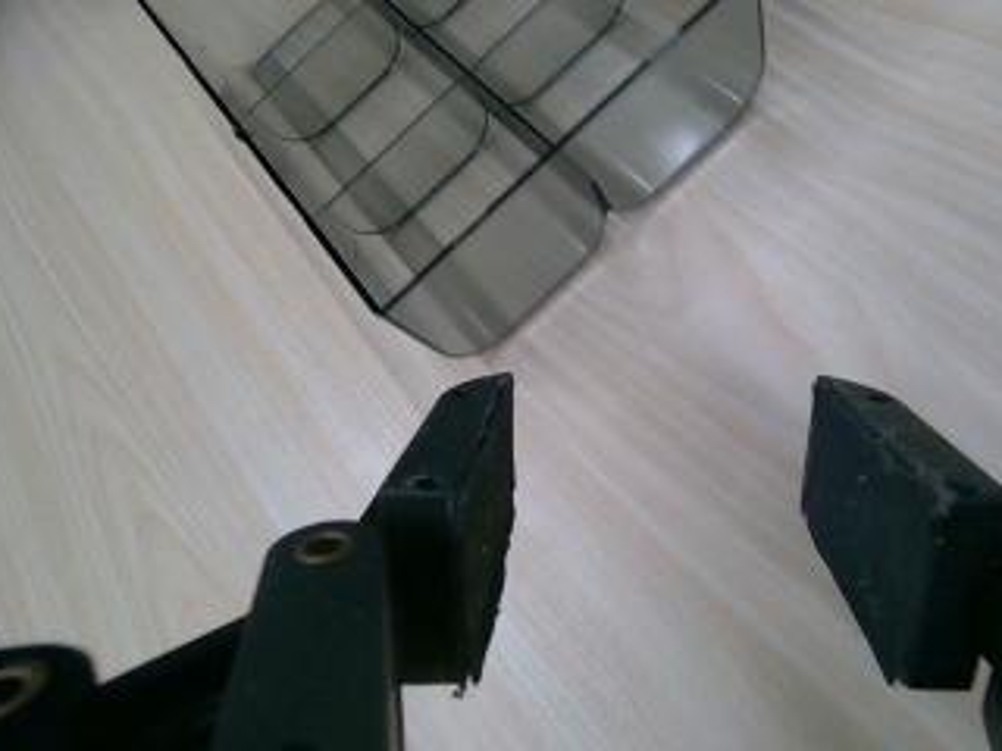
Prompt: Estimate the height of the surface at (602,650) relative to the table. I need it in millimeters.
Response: 0 mm

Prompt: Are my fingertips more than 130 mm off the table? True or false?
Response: false

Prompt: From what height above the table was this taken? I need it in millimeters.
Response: 170 mm

